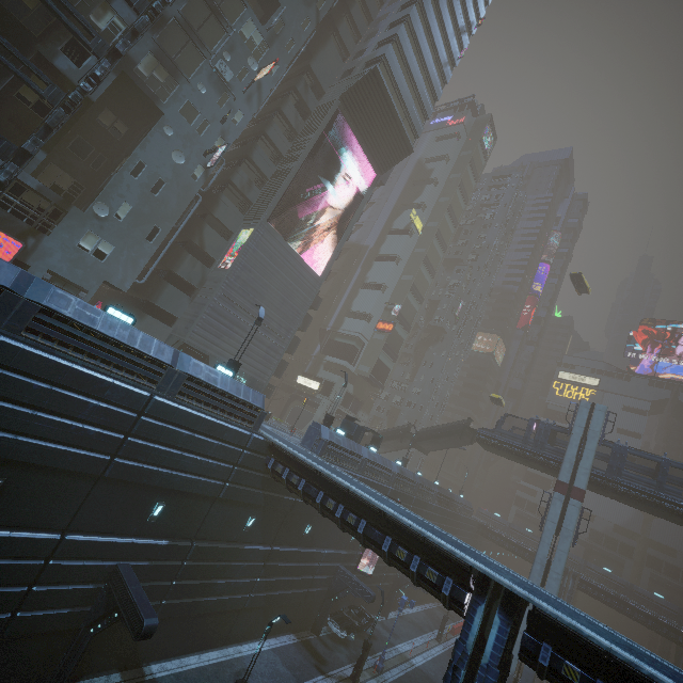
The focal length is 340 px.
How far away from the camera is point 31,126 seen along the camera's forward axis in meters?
20.4

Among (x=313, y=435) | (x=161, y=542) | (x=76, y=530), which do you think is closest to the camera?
(x=76, y=530)

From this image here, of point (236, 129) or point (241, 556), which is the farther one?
point (236, 129)

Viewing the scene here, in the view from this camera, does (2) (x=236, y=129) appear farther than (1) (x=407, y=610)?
No

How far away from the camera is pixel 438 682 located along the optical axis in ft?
92.0

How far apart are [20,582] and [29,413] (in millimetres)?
6385

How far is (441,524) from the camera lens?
43.2 metres

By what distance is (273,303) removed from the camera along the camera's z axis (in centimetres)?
3184

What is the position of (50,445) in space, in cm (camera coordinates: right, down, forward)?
(-1052, 376, 1235)

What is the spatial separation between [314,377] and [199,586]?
39.5m

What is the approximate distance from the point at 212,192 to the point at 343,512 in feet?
87.6

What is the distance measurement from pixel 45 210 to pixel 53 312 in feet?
42.6

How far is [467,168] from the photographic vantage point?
66.8m

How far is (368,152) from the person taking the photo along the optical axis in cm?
3725

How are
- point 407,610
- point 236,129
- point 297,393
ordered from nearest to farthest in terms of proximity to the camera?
point 236,129
point 407,610
point 297,393

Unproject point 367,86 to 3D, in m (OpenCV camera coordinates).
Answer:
(2.51, -24.46, 32.81)

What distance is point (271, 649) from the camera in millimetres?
22234

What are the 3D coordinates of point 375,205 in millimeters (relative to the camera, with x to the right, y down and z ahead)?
(6909, -27965, 70188)

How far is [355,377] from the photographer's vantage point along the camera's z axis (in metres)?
57.4

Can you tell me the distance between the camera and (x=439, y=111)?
7356 cm

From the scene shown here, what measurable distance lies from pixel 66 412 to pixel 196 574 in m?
11.3

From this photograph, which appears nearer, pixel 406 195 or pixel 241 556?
pixel 241 556

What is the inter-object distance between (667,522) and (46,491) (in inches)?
4116
